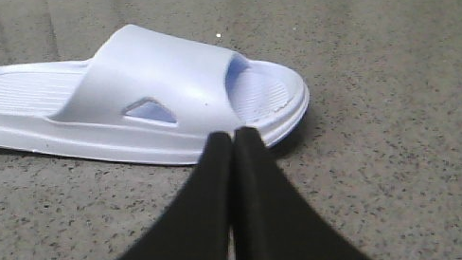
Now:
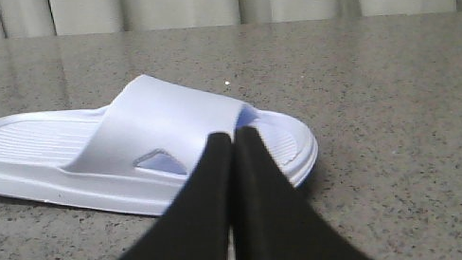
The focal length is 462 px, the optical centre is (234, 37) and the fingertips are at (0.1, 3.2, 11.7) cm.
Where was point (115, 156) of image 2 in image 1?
[102, 105]
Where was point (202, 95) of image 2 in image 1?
[191, 45]
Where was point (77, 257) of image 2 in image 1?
[66, 204]
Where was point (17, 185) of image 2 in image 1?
[3, 135]
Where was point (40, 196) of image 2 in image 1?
[27, 146]
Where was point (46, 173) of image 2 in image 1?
[33, 123]
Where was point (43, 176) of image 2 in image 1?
[29, 125]
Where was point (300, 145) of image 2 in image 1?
[291, 92]
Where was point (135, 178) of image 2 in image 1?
[124, 127]
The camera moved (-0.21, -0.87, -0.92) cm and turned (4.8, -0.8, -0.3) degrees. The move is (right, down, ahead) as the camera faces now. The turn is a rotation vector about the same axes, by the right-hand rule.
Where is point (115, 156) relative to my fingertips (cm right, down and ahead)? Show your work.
In image 1: (102, 105)
Lens distortion: small, but there's too little parallax to triangulate reliably
Estimated depth ≈ 26.7 cm
Right of the camera = (x − centre x) × depth / focal length = (115 − 234) × 26.7 / 462 = -6.9 cm
Down from the camera = (y − centre y) × depth / focal length = (156 − 37) × 26.7 / 462 = 6.9 cm
From the fingertips = (right, down, depth) − fingertips = (-6.9, 6.9, 26.7) − (0.1, 3.2, 11.7) = (-7.0, 3.7, 15.0) cm
Would closing now pinch that exact spot? no
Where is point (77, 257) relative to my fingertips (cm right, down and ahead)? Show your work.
In image 1: (66, 204)
Lens distortion: small
Corrected for the turn = (66, 204) rotated by (-4.8, 0.8, 0.3) degrees = (67, 247)
Parallax in x = 67 − 77 = -10 px
Pixels from centre = 67 − 234 = -167 px
Depth = (focal length × move right − pixels from centre × move ahead) / parallax = (462 × (-0.21) − (-167) × (-0.92)) / (-10) = (-97.02 − 153.64) / (-10) = -250.66 / (-10) = 25.1 cm
Right of the camera ≈ -8.4 cm
Down from the camera ≈ 11.8 cm
From the fingertips = (right, down, depth) − fingertips = (-8.4, 11.8, 25.1) − (0.1, 3.2, 11.7) = (-8.5, 8.6, 13.4) cm
Would closing now pinch that exact spot? no
